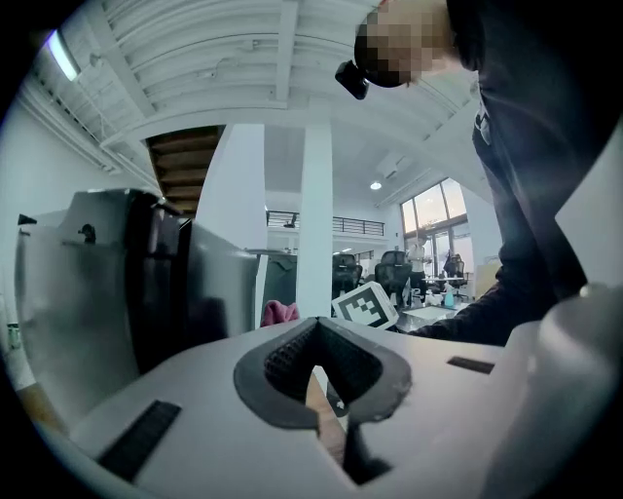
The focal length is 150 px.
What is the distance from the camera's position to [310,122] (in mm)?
1111

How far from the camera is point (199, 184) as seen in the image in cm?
190.2

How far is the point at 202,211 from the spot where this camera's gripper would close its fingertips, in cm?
139.7

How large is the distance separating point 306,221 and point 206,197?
93.0cm

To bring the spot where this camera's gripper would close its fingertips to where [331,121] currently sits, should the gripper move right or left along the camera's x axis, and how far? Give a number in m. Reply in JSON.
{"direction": "right", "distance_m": 0.160}

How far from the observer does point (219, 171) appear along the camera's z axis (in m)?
1.161

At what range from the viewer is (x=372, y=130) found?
1.334m

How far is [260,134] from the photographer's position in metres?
2.361

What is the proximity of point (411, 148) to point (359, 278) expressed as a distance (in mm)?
1872

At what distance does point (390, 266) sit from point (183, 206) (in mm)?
3364

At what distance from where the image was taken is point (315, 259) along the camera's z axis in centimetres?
93.1

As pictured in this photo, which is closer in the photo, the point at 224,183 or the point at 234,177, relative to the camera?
the point at 224,183

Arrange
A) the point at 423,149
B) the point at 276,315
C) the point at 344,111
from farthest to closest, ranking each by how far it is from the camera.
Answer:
the point at 423,149
the point at 344,111
the point at 276,315

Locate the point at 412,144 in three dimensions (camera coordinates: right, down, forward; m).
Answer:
(1.220, -1.274, 1.437)

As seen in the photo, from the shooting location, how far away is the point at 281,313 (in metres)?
0.224

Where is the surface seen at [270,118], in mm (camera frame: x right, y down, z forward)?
(-483, -1353, 1234)

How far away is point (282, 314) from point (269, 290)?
1.163 metres

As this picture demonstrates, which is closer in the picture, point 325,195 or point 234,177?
point 325,195

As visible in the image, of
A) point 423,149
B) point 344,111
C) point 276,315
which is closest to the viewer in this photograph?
point 276,315

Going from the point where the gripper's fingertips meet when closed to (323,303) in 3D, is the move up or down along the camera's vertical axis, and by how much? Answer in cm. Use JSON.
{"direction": "down", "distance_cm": 31.8}

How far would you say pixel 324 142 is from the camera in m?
1.092

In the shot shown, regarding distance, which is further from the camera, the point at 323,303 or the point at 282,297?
the point at 282,297

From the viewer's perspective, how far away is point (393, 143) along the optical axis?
4.860ft

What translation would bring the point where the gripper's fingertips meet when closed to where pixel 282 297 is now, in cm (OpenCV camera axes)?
(-31.0, 42.8, 118.0)

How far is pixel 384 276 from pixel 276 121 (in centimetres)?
213.8

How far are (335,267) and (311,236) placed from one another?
1212 mm

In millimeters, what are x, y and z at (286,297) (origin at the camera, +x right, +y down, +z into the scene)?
(-266, 482, 1295)
